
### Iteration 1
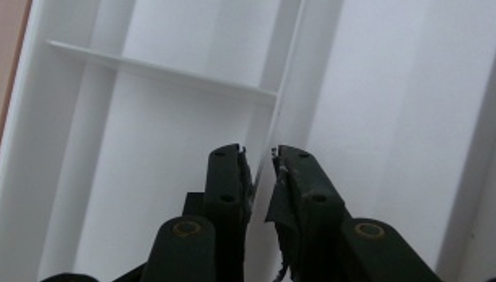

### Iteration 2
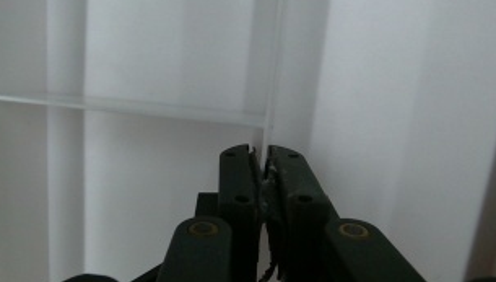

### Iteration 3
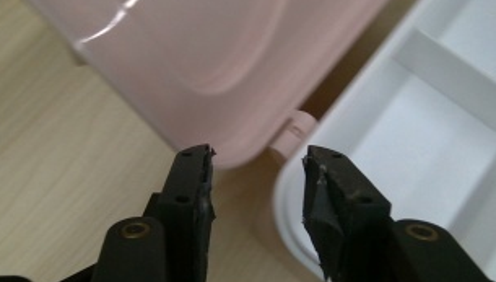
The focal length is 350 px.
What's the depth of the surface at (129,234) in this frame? 6.9 centimetres.
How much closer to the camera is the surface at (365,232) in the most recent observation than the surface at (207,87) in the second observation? 4.6 centimetres.
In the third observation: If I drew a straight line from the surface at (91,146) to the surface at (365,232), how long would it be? 23.5 centimetres.
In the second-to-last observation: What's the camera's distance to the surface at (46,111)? 12.7 centimetres.
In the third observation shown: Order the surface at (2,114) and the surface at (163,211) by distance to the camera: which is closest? The surface at (163,211).
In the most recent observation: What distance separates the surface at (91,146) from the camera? 26.1 centimetres.
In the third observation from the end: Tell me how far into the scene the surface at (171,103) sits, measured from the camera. 12.9 centimetres.
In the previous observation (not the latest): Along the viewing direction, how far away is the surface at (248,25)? 11.6 centimetres.
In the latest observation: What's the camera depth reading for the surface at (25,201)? 24.5 centimetres.
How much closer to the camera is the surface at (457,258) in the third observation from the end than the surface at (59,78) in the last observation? 15.3 centimetres.
